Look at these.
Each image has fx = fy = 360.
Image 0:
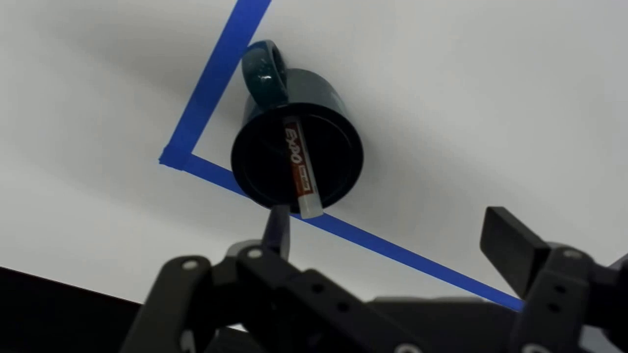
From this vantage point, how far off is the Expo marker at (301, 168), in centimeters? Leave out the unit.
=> 29.7
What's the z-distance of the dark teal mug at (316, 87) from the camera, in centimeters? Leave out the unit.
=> 29.9
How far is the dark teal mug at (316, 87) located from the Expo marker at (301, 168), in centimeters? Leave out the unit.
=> 6.9
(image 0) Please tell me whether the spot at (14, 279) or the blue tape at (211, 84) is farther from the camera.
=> spot at (14, 279)
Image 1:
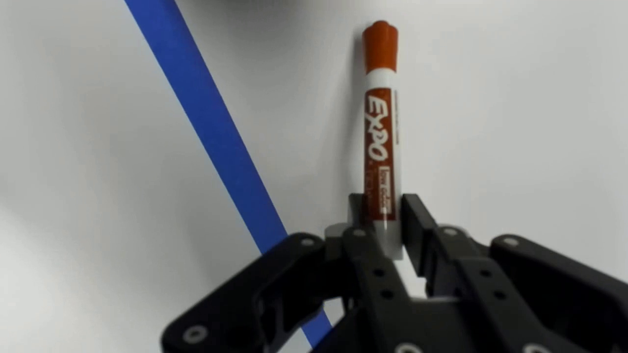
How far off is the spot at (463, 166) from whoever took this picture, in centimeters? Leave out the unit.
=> 23.8
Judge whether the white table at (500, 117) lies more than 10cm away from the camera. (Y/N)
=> Y.
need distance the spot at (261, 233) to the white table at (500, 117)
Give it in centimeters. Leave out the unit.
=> 17.4
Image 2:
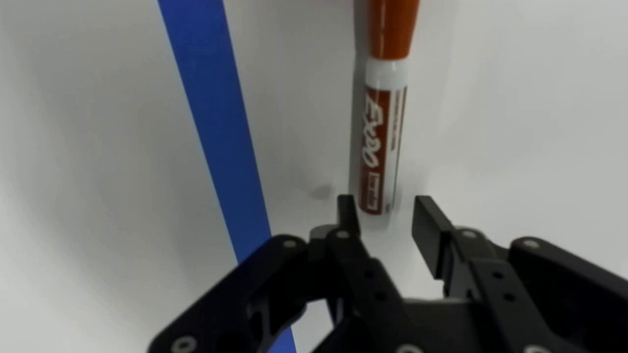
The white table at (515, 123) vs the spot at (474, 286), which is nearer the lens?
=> spot at (474, 286)
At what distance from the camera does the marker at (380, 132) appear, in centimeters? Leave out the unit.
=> 15.6
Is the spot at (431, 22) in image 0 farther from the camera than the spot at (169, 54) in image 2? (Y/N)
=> Y.
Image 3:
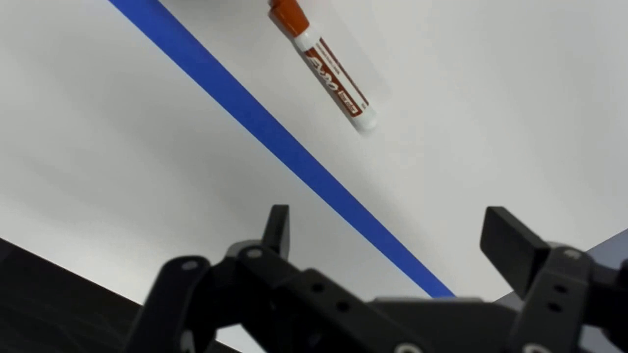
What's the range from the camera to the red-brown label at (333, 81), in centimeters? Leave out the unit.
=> 27.1
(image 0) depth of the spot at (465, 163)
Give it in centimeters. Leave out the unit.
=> 41.2
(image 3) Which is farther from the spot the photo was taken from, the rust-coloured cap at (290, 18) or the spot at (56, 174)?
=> spot at (56, 174)
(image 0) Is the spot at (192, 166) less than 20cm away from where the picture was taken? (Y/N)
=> N.
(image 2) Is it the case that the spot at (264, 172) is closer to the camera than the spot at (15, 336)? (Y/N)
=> Y.
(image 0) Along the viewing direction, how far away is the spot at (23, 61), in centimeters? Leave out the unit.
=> 30.7
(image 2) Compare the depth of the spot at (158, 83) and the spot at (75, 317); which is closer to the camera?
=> spot at (158, 83)
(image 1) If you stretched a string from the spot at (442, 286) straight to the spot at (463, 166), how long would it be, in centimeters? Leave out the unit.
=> 14.1
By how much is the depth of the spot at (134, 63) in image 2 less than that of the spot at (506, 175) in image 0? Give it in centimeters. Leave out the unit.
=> 27.8
